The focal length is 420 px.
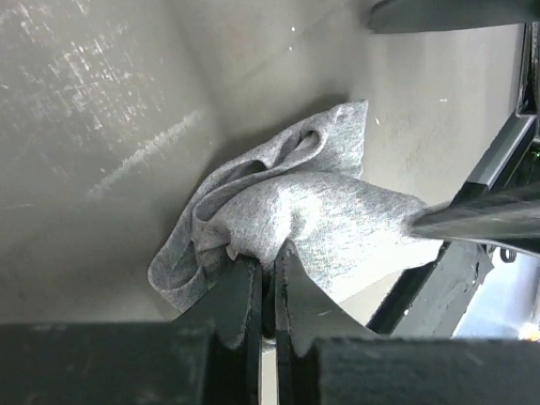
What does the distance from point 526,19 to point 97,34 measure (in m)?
0.172

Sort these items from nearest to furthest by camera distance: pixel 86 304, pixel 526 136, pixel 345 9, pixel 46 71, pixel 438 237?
1. pixel 46 71
2. pixel 86 304
3. pixel 438 237
4. pixel 345 9
5. pixel 526 136

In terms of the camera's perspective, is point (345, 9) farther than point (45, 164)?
Yes

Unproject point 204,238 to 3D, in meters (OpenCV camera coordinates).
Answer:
(-0.020, 0.011, 0.128)

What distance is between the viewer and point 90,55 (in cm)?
9.8

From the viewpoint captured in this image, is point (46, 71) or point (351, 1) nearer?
point (46, 71)

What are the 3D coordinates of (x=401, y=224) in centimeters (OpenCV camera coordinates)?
(4.9, 0.8, 15.6)

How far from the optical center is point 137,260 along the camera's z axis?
0.124 m

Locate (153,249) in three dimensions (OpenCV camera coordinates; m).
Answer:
(-0.035, 0.014, 0.127)

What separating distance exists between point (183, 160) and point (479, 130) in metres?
0.274

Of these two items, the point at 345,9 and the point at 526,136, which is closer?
the point at 345,9

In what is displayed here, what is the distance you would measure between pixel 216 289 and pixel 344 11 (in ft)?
0.401

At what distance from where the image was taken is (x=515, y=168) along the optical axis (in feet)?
1.312

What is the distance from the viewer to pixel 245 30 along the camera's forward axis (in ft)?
0.426

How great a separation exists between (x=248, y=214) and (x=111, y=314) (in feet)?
0.164

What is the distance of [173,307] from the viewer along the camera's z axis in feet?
0.457

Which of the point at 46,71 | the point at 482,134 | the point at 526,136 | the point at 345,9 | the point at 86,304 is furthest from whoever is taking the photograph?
the point at 526,136

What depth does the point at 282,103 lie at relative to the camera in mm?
151

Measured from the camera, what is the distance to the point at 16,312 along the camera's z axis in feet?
0.333

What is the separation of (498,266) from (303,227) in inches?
16.72

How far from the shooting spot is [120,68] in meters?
0.104

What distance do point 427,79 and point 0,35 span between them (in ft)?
0.680

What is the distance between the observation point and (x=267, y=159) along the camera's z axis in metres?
0.138
